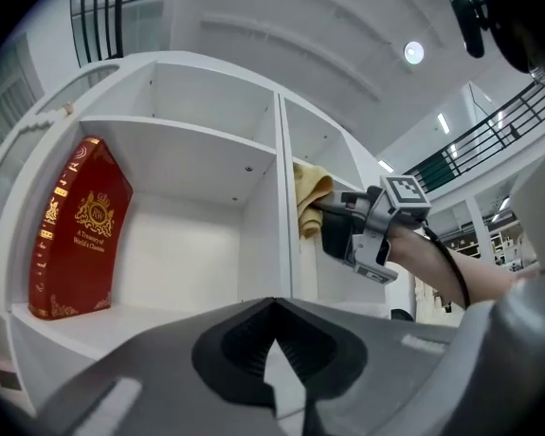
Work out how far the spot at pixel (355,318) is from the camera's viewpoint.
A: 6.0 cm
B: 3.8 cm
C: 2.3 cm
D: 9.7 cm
A: 6.0 cm
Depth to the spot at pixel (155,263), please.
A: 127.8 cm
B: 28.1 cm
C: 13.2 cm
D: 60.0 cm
B: 28.1 cm
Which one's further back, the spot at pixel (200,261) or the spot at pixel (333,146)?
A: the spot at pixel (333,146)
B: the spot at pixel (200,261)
A: the spot at pixel (333,146)
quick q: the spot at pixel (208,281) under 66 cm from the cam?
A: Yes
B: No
A: Yes
